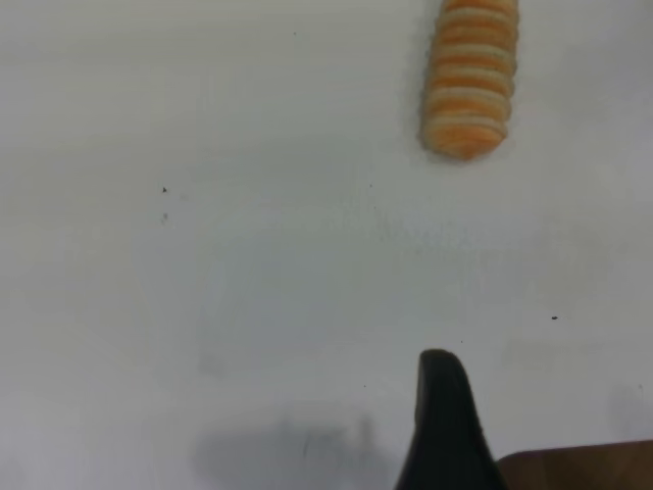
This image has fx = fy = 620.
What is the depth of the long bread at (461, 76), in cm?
44.9
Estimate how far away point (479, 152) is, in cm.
45.8
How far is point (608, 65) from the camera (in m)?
0.500
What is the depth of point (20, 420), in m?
0.423
